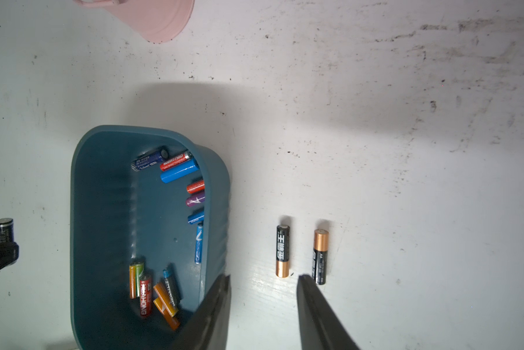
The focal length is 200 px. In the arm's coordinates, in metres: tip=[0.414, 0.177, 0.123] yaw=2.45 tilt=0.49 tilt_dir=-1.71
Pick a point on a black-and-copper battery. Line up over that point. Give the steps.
Black-and-copper battery: at (282, 230)
Where the gripper would land: (289, 220)
Gap right in the picture ≈ -0.006 m
Gap up in the picture ≈ -0.007 m
Picture right, in the arm's axes = (cos(yaw), sin(yaw)) = (cos(2.45), sin(2.45)) = (-0.770, 0.638)
Picture up, in the arm's axes = (-sin(yaw), cos(yaw)) = (-0.638, -0.770)
Move = gap right × picture right + gap up × picture up = -0.006 × (-0.770, 0.638) + (-0.007) × (-0.638, -0.770) = (0.009, 0.002) m
Target = tip + move = (0.414, 0.177) + (0.009, 0.002) = (0.423, 0.179) m
Length of the move = √(0.009² + 0.002²) = 0.009 m
Lined up before moving (within 0.02 m)? 0.009 < 0.02, so yes
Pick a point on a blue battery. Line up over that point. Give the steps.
Blue battery: at (187, 166)
Where the gripper would land: (289, 220)
Gap right in the picture ≈ -0.115 m
Gap up in the picture ≈ 0.051 m
Picture right, in the arm's axes = (cos(yaw), sin(yaw)) = (cos(2.45), sin(2.45)) = (-0.770, 0.638)
Picture up, in the arm's axes = (-sin(yaw), cos(yaw)) = (-0.638, -0.770)
Move = gap right × picture right + gap up × picture up = -0.115 × (-0.770, 0.638) + 0.051 × (-0.638, -0.770) = (0.056, -0.113) m
Target = tip + move = (0.414, 0.177) + (0.056, -0.113) = (0.470, 0.064) m
Length of the move = √(0.056² + (-0.113)²) = 0.126 m
Lined up before moving (within 0.02 m)? 0.126 ≥ 0.02, so no
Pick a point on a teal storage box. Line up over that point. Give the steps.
Teal storage box: at (129, 212)
Where the gripper would land: (289, 220)
Gap right in the picture ≈ -0.210 m
Gap up in the picture ≈ -0.005 m (measured parallel to the ground, though from here the point appears above the landing spot)
Picture right, in the arm's axes = (cos(yaw), sin(yaw)) = (cos(2.45), sin(2.45)) = (-0.770, 0.638)
Picture up, in the arm's axes = (-sin(yaw), cos(yaw)) = (-0.638, -0.770)
Move = gap right × picture right + gap up × picture up = -0.210 × (-0.770, 0.638) + (-0.005) × (-0.638, -0.770) = (0.165, -0.130) m
Target = tip + move = (0.414, 0.177) + (0.165, -0.130) = (0.579, 0.047) m
Length of the move = √(0.165² + (-0.130)²) = 0.210 m
Lined up before moving (within 0.02 m)? 0.210 ≥ 0.02, so no
